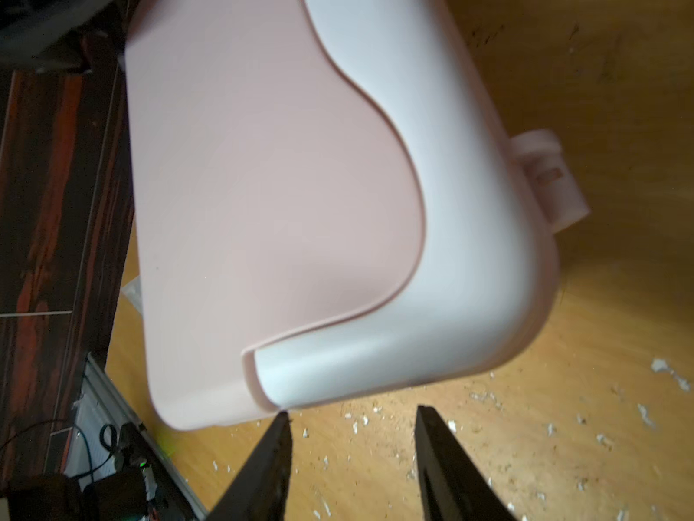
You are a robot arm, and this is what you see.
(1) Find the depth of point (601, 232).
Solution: roughly 16.2cm
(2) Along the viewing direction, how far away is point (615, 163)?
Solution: roughly 16.1cm
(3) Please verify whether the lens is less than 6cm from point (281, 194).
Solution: no
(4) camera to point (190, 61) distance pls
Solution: roughly 12.5cm
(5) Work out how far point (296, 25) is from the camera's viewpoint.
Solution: roughly 8.8cm
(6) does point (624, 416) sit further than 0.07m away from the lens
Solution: yes
